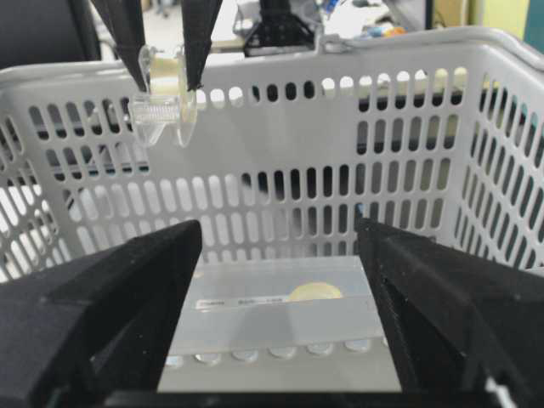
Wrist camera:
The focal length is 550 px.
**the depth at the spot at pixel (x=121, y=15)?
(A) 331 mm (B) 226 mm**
(B) 226 mm

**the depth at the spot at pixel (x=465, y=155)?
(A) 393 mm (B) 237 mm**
(A) 393 mm

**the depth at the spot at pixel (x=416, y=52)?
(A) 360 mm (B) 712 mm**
(A) 360 mm

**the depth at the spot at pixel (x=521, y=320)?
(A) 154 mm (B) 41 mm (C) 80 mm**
(C) 80 mm

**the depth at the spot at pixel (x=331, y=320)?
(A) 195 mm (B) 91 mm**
(A) 195 mm

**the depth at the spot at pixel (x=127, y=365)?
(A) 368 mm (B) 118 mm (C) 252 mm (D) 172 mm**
(B) 118 mm

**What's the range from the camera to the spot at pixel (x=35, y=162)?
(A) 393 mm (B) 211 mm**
(A) 393 mm

